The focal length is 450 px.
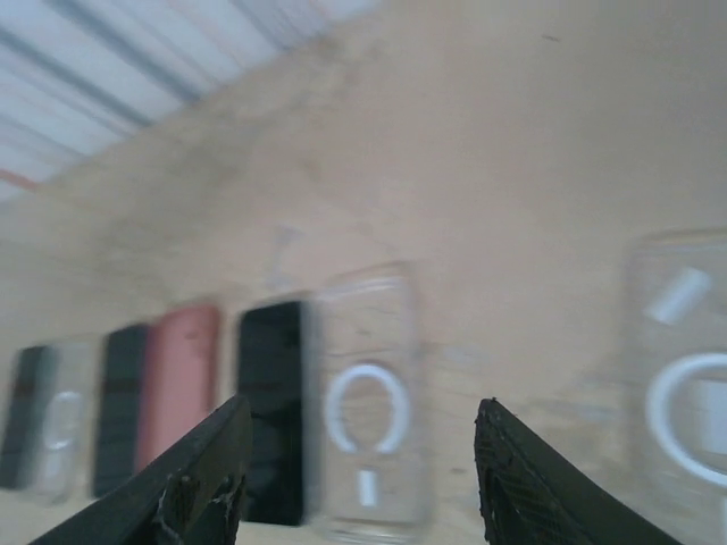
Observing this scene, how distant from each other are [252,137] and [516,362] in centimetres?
30.7

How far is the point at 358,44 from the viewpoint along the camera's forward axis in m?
0.374

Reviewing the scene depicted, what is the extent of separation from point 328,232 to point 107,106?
34.2 cm

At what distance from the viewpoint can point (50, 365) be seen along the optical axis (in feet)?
1.595

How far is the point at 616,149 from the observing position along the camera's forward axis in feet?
0.801

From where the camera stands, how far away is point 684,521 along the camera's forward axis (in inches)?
7.45

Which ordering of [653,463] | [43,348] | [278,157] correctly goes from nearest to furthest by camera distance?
[653,463]
[278,157]
[43,348]

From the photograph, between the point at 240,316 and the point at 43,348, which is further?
the point at 43,348

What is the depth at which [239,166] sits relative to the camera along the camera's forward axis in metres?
0.414

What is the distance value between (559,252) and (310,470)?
0.656ft

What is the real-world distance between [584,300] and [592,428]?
0.064 meters

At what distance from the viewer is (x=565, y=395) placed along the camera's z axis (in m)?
0.225

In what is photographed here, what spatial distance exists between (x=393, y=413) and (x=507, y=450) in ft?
0.670

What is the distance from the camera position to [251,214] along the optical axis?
0.387 m

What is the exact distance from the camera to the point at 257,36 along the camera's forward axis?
0.413 meters

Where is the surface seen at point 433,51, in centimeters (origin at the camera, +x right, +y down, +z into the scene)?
(5.4, -16.2, 33.0)

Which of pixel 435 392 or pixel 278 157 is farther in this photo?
pixel 278 157

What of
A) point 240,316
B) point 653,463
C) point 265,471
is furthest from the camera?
point 240,316

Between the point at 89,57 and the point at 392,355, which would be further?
the point at 89,57

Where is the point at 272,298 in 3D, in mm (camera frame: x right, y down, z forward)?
(-69, 22, 347)

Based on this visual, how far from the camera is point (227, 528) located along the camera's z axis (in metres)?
0.085

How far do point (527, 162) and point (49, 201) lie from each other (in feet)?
2.078

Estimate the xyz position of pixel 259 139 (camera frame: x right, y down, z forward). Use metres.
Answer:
(-0.093, -0.120, 0.409)
